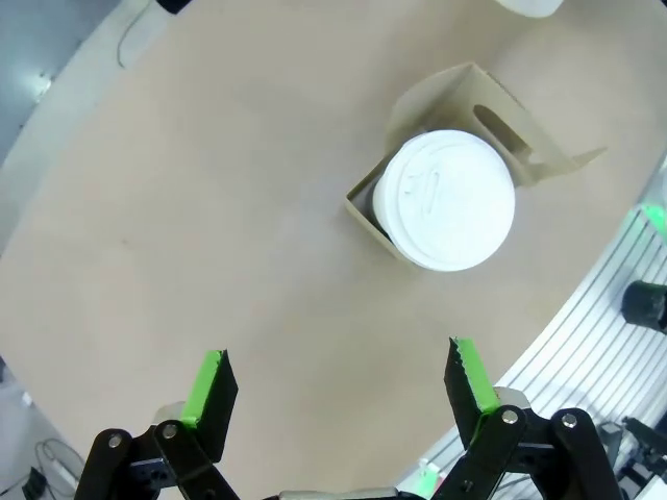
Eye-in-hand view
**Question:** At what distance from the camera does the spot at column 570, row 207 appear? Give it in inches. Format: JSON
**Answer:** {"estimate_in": 15.4}

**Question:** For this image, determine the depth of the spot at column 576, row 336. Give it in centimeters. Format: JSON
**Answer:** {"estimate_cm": 53.1}

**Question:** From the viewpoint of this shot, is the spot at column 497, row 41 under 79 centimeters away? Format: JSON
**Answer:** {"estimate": true}

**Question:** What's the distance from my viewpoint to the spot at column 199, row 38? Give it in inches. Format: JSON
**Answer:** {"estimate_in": 15.6}

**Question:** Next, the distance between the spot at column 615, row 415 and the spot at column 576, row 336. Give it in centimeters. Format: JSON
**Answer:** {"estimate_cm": 21.8}

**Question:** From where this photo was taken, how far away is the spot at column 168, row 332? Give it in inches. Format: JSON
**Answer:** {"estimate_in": 16.0}

